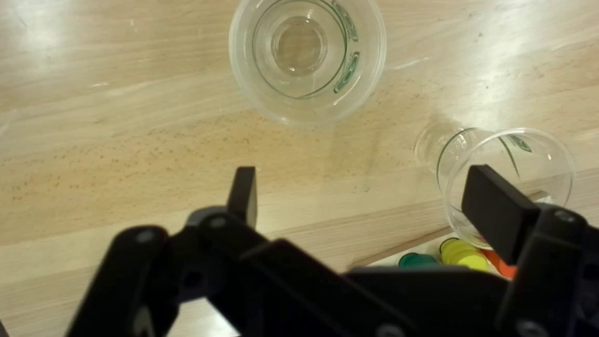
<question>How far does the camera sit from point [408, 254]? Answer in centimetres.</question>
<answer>40.5 centimetres</answer>
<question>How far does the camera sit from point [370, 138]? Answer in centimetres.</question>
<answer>36.7 centimetres</answer>
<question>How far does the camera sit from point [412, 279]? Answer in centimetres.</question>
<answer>9.4 centimetres</answer>
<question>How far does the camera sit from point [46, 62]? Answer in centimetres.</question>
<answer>33.1 centimetres</answer>
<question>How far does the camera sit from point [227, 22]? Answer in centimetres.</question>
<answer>32.6 centimetres</answer>
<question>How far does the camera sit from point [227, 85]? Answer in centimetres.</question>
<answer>34.4 centimetres</answer>
